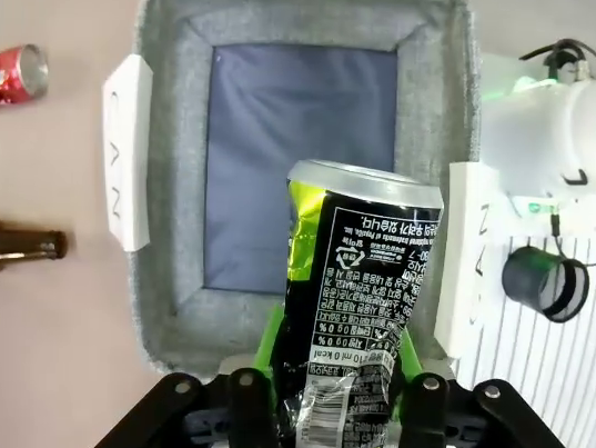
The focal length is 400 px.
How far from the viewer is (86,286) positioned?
329 millimetres

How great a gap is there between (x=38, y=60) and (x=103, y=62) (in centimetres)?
7.0

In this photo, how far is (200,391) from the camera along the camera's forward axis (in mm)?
98

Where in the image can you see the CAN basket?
(173,299)

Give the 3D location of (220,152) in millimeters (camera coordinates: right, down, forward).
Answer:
(-68, -62, 343)

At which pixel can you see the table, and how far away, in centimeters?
(40, 332), 32.2 centimeters

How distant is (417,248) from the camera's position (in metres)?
0.10

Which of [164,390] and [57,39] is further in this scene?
[57,39]

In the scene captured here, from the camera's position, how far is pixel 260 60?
33.2cm

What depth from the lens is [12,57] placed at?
0.28 metres

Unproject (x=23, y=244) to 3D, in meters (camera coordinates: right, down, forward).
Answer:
(-0.244, 0.015, 0.301)

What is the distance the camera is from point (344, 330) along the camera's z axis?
0.361 ft

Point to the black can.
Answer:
(363,287)

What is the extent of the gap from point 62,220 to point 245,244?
0.17 metres

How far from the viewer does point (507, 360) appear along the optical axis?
0.41m

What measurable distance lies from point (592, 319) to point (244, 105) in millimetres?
519

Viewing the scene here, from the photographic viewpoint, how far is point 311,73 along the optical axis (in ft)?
1.11

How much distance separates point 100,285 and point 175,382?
0.27 m

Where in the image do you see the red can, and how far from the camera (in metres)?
(0,76), 0.271 metres

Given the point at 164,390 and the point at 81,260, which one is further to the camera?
the point at 81,260

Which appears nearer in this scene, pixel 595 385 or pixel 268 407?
pixel 268 407
